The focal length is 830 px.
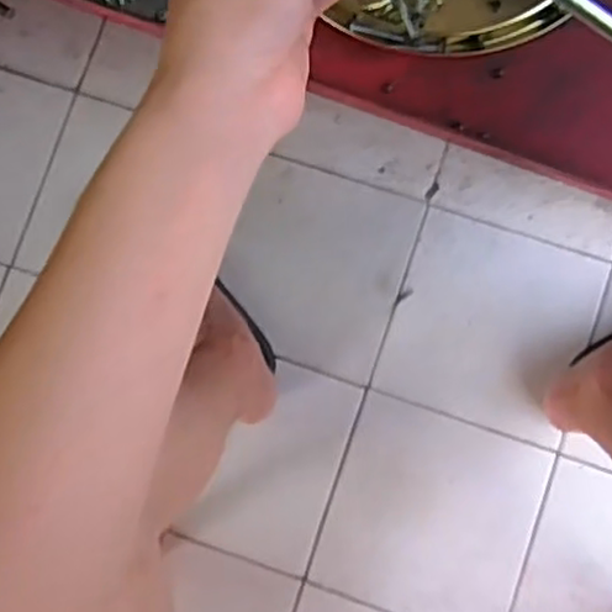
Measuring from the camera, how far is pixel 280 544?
0.856 meters

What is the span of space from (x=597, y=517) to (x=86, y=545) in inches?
25.63

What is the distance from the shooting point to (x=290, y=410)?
33.50 inches

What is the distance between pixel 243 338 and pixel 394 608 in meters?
0.311

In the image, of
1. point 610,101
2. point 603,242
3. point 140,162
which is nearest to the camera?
point 140,162

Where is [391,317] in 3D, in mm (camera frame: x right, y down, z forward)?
(89, 10, 853)

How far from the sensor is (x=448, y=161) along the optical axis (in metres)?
0.839

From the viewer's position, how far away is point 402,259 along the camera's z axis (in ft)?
2.801

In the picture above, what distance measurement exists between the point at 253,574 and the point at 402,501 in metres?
0.164

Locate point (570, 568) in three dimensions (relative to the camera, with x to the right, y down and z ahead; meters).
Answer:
(0.259, 0.252, 0.825)

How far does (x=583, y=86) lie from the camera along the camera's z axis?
0.507 metres

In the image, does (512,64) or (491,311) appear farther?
(491,311)

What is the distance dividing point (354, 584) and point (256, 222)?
1.228 feet

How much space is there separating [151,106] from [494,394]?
24.36 inches

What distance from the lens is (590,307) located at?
0.829 meters

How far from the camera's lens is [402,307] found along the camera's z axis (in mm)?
852

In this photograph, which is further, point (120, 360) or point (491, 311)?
point (491, 311)

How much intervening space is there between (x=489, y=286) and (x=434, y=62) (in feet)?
1.166

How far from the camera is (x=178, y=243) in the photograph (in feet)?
0.964

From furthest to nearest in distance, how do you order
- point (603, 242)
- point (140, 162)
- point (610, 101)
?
point (603, 242)
point (610, 101)
point (140, 162)

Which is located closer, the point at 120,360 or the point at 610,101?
the point at 120,360

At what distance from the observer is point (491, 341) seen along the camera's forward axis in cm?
83.8

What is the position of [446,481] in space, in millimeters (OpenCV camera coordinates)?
(141, 172, 842)
